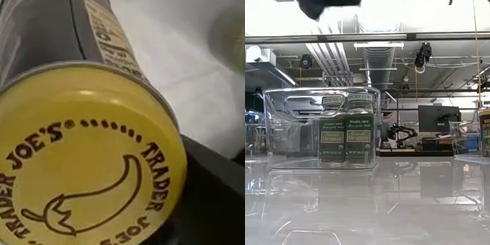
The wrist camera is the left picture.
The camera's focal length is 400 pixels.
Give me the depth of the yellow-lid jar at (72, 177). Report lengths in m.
The yellow-lid jar at (72, 177) sits about 0.09m away.
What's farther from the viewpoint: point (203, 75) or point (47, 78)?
Point (203, 75), I'd say.
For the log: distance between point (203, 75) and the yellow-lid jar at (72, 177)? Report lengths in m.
The distance is about 0.22m.
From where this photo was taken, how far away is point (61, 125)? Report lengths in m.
Close to 0.08m.
